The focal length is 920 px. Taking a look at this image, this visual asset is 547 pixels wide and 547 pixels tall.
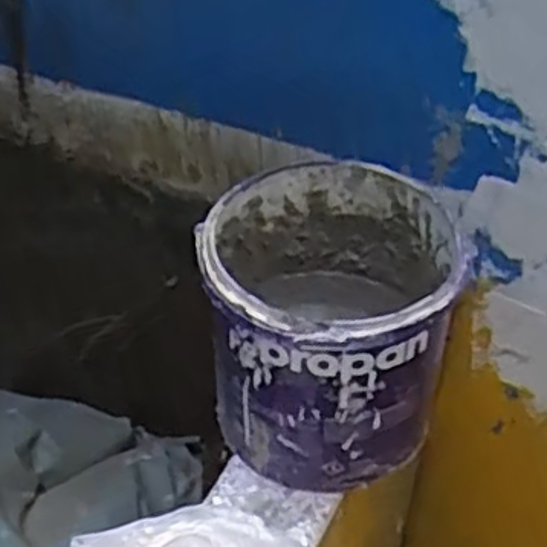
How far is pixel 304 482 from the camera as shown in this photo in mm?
708

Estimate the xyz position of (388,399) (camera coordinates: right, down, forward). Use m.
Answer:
(0.082, 0.090, 0.648)

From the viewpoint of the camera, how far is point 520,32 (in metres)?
0.728

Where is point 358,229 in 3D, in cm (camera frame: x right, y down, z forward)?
(7.0, -3.6, 75.8)

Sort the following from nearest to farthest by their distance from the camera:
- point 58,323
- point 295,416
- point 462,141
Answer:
1. point 295,416
2. point 462,141
3. point 58,323

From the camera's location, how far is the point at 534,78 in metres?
0.745

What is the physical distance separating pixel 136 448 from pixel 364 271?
0.479 metres

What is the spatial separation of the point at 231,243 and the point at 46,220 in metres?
0.566

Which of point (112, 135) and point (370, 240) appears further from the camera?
point (112, 135)

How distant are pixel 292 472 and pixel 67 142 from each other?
0.511 metres

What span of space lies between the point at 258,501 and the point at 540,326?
1.186 ft

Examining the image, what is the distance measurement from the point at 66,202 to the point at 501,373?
1.890ft

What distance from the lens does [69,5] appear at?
1106 mm

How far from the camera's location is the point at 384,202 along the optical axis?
742 mm

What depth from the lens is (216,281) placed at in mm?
613

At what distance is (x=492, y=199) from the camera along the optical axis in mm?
831

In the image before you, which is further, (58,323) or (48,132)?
(58,323)

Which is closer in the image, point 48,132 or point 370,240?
point 370,240

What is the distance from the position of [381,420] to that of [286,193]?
7.64 inches

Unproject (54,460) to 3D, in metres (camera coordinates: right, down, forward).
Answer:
(-0.259, 0.222, 1.096)

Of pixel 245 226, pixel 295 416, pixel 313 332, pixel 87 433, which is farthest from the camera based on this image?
pixel 87 433

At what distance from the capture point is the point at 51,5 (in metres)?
1.099

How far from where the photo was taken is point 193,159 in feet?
3.190
